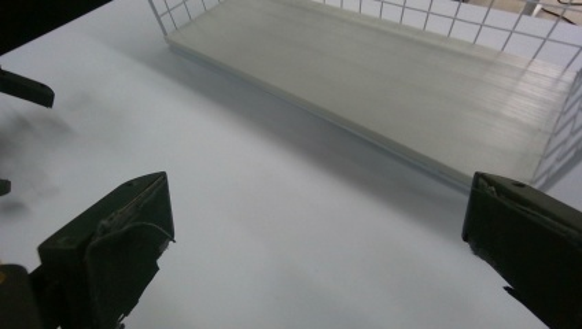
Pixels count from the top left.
Query: Can you tell me which is farther away, the spot at pixel x=416, y=67 or the spot at pixel x=25, y=107?
Result: The spot at pixel x=25, y=107.
Query: How much farther from the viewer is the spot at pixel x=173, y=28 than the spot at pixel x=232, y=224? Round it.
Result: 7 inches.
Query: Please tell me the depth of the spot at pixel x=389, y=71 as seen from the camera. Round it.
Result: 11 inches.
